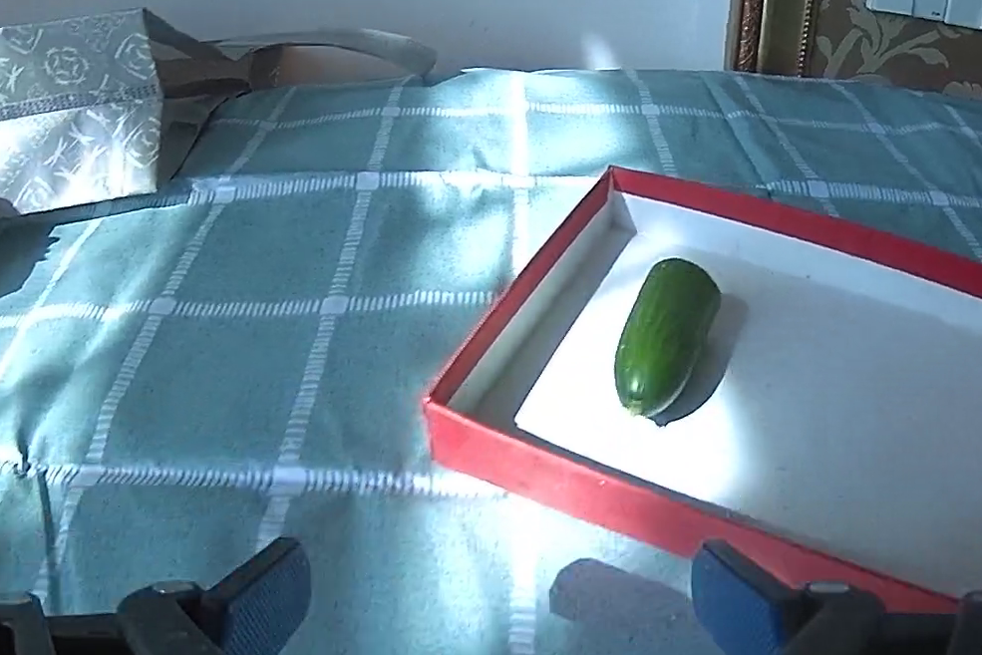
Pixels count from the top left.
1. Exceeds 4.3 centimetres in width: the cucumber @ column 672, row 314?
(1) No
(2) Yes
1
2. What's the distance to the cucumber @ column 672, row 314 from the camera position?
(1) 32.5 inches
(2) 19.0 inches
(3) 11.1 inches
3
